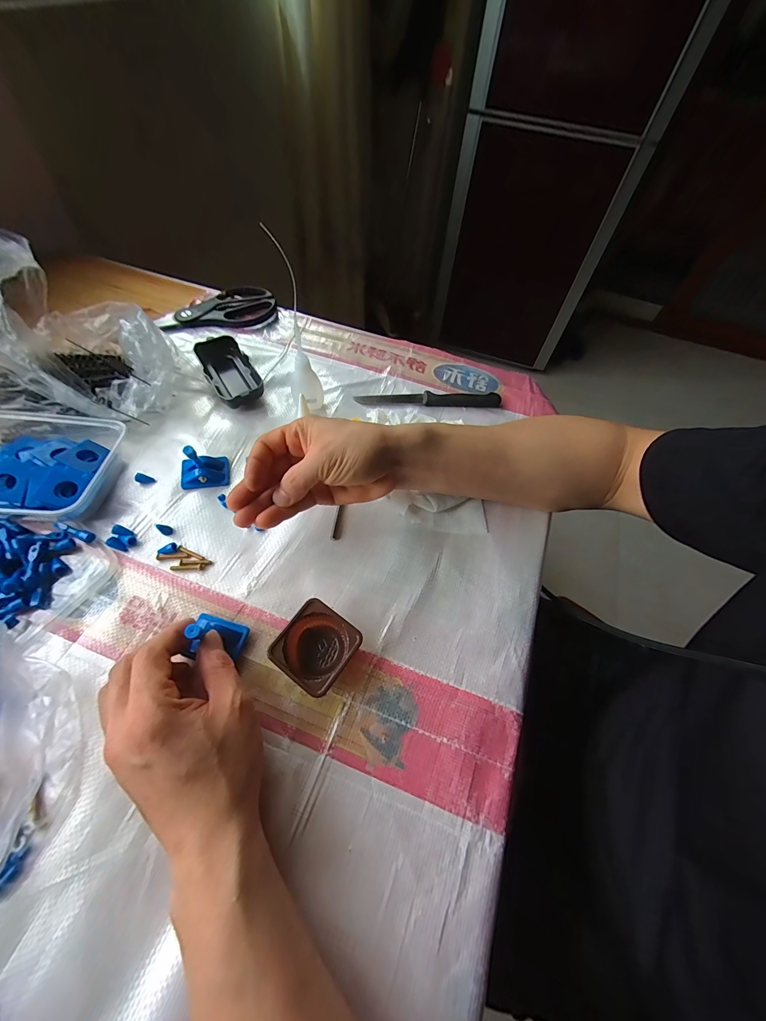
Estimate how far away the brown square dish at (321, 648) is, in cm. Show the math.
Opposite edges: (341, 616), (291, 680)
True size across the line of sight ~ 6.2 cm
Size in pixels = sqrt((341 - 291)**2 + (680 - 616)**2) = 81 px
Focal length ~ 360 px
Distance = focal length * true size / size in pixels = 360 * 6.2 / 81 = 27.6 cm
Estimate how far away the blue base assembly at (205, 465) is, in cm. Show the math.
Opposite edges: (181, 468), (230, 468)
True size across the line of sight ~ 4.8 cm
Size in pixels = 230 - 181 = 49 px
Distance = focal length * true size / size in pixels = 360 * 4.8 / 49 = 35.3 cm
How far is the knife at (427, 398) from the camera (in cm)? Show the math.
Opposite edges: (353, 398), (501, 400)
True size across the line of sight ~ 17.9 cm
Size in pixels = sqrt((501 - 353)**2 + (400 - 398)**2) = 148 px
Distance = focal length * true size / size in pixels = 360 * 17.9 / 148 = 43.5 cm
